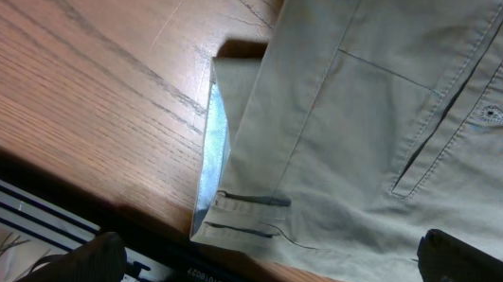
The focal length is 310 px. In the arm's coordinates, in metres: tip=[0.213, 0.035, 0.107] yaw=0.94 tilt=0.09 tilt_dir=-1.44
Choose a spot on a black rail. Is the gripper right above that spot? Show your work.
Black rail: at (23, 200)
Going straight down, the gripper lands at: (283, 102)
Gap right in the image ~ -0.205 m
Gap up in the image ~ -0.089 m
Image right, in the arm's axes = (cos(yaw), sin(yaw)) = (cos(0.94), sin(0.94)) = (0.590, 0.808)
Image up, in the arm's axes = (-sin(yaw), cos(yaw)) = (-0.808, 0.590)
Move = gap right * image right + gap up * image up = -0.205 * (0.590, 0.808) + (-0.089) * (-0.808, 0.590) = (-0.049, -0.218) m
Goal = tip + move = (0.213, 0.035) + (-0.049, -0.218) = (0.164, -0.183) m
Length of the move = sqrt((-0.049)**2 + (-0.218)**2) = 0.223 m
Lined up (within 0.02 m)? 0.223 >= 0.02, so no
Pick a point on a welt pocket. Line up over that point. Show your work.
Welt pocket: at (460, 110)
Going straight down, the gripper lands at: (283, 102)
Gap right in the image ~ 0.110 m
Gap up in the image ~ 0.000 m
Image right, in the arm's axes = (cos(yaw), sin(yaw)) = (cos(0.94), sin(0.94)) = (0.590, 0.808)
Image up, in the arm's axes = (-sin(yaw), cos(yaw)) = (-0.808, 0.590)
Move = gap right * image right + gap up * image up = 0.110 * (0.590, 0.808) + 0.000 * (-0.808, 0.590) = (0.065, 0.089) m
Goal = tip + move = (0.213, 0.035) + (0.065, 0.089) = (0.278, 0.124) m
Length of the move = sqrt(0.065**2 + 0.089**2) = 0.110 m
Already lined up (within 0.02 m)? 0.110 >= 0.02, so no
